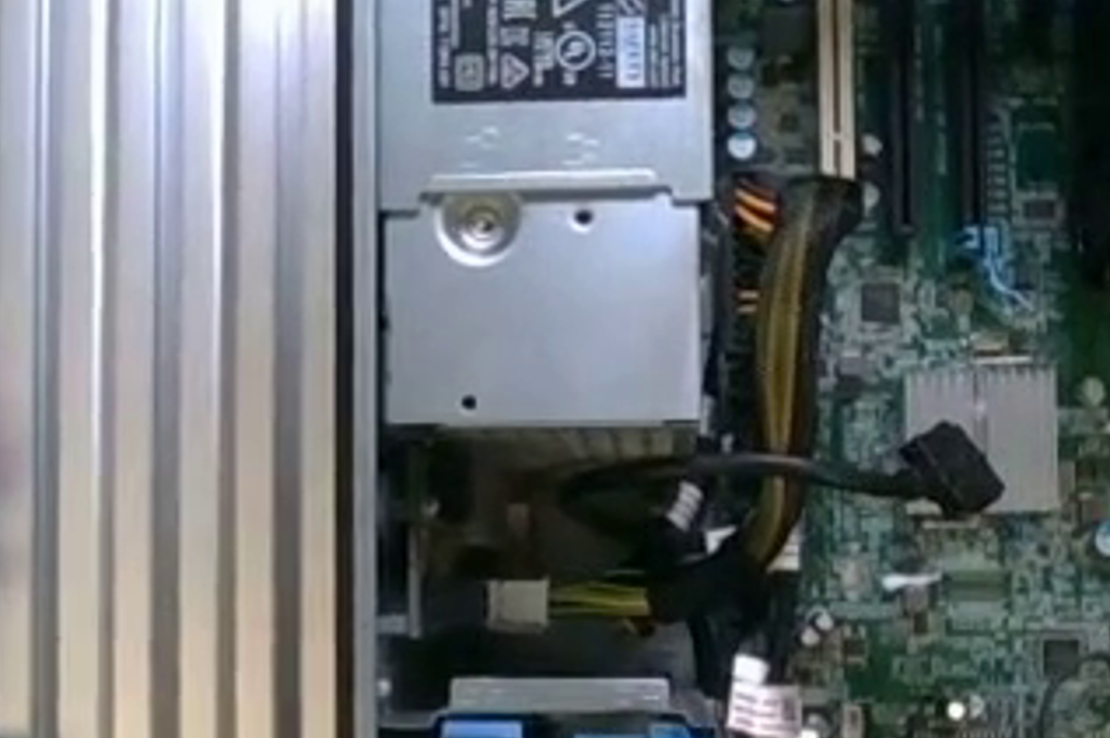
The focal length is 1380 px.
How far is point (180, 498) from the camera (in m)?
0.450
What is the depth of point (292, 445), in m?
0.447
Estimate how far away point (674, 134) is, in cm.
27.1
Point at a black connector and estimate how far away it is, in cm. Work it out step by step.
Position in the image: (954, 470)
Opposite edges: (924, 433), (980, 513)
Span in pixels = √((980 − 924)² + (513 − 433)²) = 98 px
Real span ≈ 2.4 cm
Distance from the camera = focal length × real span ÷ span in pixels = 1380 × 2.4 ÷ 98 = 33.8 cm
